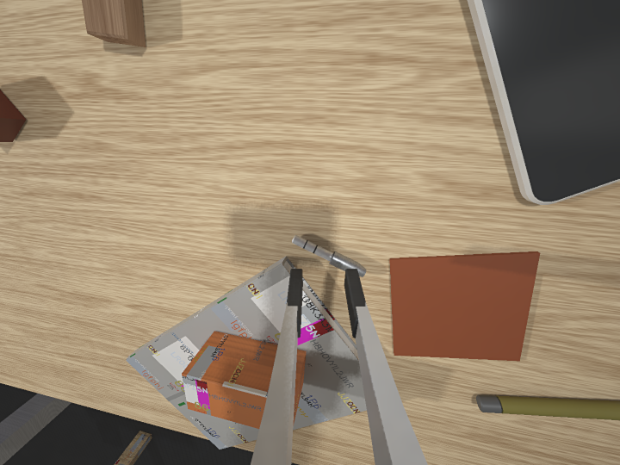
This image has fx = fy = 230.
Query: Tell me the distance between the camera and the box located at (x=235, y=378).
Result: 161 mm.
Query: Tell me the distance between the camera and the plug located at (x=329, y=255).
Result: 159 mm.
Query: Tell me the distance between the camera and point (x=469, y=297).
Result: 155 mm.
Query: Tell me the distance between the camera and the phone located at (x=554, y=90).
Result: 107 mm.
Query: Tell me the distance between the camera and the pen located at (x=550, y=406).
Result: 166 mm.
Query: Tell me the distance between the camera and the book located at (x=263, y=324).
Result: 186 mm.
